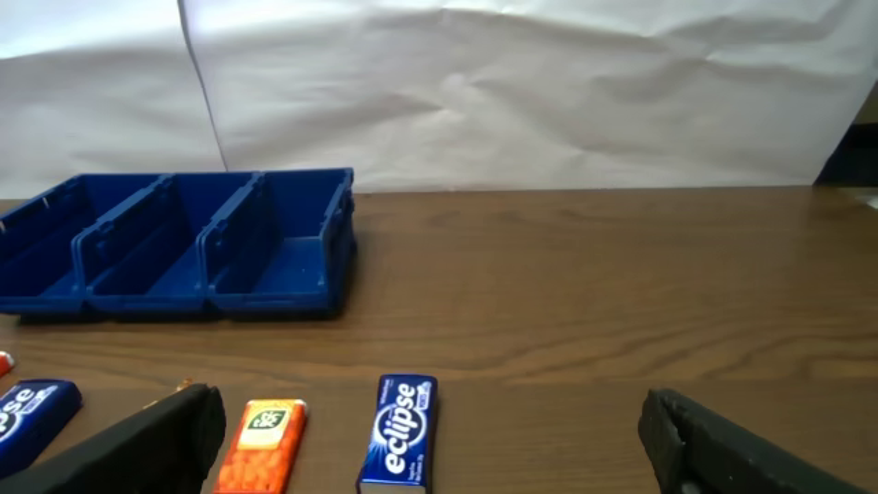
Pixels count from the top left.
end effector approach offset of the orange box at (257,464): 3.5 inches
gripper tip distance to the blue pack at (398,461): 6.8 inches
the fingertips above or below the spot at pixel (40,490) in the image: above
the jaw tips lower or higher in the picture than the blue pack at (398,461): higher
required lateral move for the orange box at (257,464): left
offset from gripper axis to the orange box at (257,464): 4.0 inches to the left, 5.9 inches down
